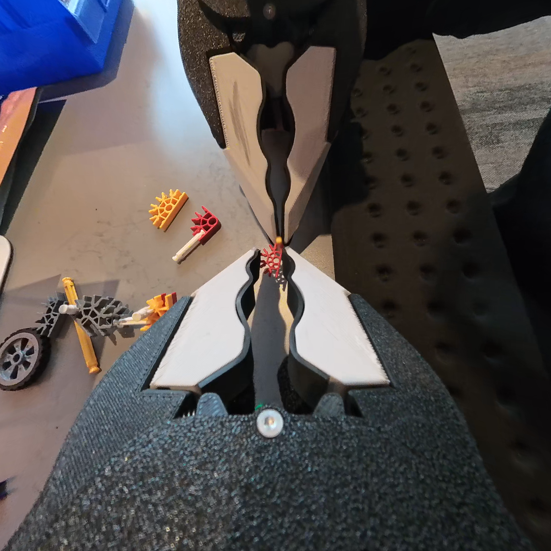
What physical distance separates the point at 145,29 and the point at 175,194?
0.28 meters

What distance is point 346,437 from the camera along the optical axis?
1.93 inches

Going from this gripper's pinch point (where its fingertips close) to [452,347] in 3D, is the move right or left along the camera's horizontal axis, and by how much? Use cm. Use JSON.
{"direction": "right", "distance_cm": 9.2}

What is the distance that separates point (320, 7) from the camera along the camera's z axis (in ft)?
0.35

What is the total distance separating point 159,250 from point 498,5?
328 mm

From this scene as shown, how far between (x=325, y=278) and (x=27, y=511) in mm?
240

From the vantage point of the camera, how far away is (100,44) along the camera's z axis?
0.28m

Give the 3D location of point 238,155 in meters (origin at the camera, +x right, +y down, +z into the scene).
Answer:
(-0.021, -0.068, 0.131)

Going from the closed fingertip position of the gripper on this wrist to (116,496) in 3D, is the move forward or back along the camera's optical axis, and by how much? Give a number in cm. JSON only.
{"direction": "back", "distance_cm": 11.0}

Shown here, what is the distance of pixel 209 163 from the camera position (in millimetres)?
214

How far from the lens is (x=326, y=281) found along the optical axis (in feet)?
0.34

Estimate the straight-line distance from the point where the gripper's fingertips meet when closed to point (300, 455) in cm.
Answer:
11.7

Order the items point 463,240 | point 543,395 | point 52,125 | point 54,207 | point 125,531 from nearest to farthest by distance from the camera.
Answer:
1. point 125,531
2. point 543,395
3. point 463,240
4. point 54,207
5. point 52,125

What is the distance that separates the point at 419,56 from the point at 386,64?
0.086ft

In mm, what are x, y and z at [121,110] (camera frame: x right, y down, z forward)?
(-171, -184, 258)

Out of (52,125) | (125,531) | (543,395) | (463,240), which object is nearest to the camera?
(125,531)

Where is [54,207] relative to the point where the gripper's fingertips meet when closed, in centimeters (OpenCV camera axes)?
(-21.9, -5.2, 7.7)

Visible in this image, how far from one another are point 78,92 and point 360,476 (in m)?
0.43

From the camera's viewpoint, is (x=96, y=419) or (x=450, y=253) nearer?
(x=96, y=419)

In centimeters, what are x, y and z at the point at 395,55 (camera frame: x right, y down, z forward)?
(9.9, -18.2, 19.1)

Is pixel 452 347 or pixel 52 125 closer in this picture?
pixel 452 347

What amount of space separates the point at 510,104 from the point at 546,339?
1444 mm

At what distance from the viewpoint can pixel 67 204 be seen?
22.7cm

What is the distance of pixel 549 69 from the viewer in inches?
39.75

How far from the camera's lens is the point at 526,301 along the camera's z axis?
130 millimetres

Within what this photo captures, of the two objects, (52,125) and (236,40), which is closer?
(236,40)

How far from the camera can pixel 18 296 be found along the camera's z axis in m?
0.20
